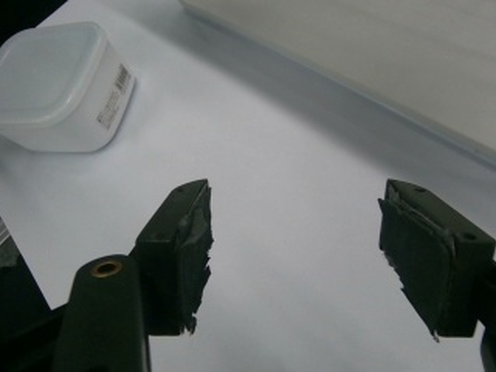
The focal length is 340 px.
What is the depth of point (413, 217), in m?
0.09
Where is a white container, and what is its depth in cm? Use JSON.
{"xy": [56, 86], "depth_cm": 28.2}
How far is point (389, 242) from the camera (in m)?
0.10
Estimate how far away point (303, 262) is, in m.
0.23
